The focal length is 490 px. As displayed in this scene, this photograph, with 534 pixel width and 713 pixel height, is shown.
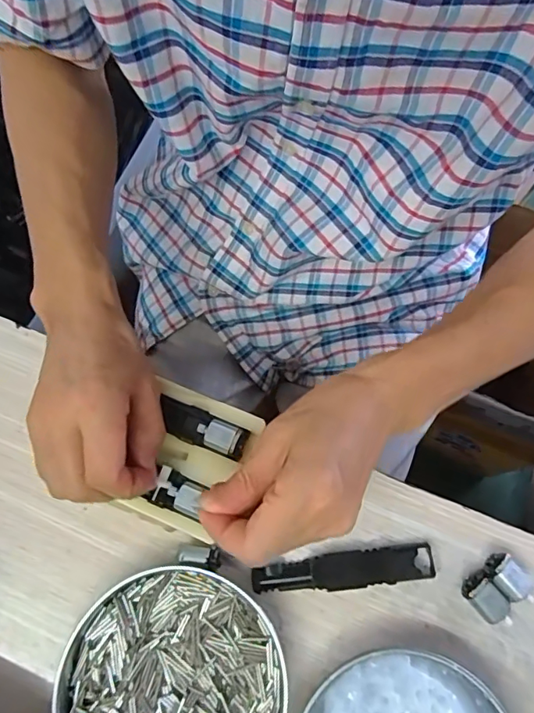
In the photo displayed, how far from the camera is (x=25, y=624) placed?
0.32m

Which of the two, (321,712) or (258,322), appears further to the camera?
(258,322)

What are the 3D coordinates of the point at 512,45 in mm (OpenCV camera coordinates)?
(119, -150, 236)

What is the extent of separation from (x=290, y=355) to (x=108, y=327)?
0.21 m

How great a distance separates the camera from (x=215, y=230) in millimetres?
443

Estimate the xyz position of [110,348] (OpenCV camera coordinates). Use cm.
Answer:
(-9.5, -0.5, 29.6)

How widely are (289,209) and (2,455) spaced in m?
0.29

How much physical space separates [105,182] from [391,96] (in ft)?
0.71

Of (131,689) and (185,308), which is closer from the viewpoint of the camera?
(131,689)

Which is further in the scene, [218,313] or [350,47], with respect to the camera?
[218,313]

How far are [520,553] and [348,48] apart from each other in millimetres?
324

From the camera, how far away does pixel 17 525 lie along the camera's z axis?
348mm

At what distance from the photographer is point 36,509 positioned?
1.151 feet

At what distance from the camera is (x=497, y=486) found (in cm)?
99.3

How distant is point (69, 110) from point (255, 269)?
0.18 m

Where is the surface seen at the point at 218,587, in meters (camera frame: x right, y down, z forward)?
(-0.031, 0.150, 0.318)

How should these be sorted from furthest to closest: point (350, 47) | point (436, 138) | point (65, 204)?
1. point (65, 204)
2. point (436, 138)
3. point (350, 47)

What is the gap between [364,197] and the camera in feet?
1.11

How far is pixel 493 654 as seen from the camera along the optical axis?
311 mm

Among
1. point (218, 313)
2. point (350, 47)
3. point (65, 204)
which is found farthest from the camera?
point (218, 313)

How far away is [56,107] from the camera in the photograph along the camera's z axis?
34.0 cm

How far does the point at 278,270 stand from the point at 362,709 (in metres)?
0.30

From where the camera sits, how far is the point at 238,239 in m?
0.43
